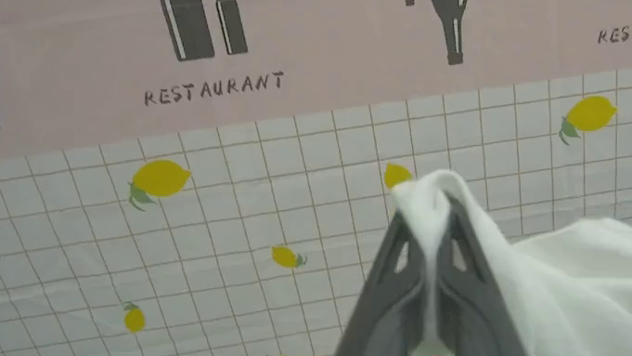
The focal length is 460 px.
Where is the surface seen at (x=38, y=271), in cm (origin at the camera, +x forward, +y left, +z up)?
(69.8, 37.5, -12.9)

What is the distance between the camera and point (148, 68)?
1.966 ft

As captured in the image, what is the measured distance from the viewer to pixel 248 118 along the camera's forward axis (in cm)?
61.0

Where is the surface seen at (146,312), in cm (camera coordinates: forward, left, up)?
(70.9, 24.0, -19.4)

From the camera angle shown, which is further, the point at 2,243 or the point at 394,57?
the point at 2,243

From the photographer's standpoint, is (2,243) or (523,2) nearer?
(523,2)

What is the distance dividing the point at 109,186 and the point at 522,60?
1.865 ft

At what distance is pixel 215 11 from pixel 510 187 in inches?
17.67

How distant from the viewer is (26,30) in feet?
1.96

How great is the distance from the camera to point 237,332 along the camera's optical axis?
0.71 m

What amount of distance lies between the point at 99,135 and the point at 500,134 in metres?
0.52

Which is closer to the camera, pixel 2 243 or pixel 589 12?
pixel 589 12

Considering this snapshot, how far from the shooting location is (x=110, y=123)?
624 mm

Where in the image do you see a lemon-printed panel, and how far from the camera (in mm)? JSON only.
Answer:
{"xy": [193, 235], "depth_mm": 666}

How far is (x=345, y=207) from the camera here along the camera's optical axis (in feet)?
2.09

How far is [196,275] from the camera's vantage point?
0.69 metres

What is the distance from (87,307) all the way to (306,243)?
0.33 meters

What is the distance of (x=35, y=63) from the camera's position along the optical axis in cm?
60.8
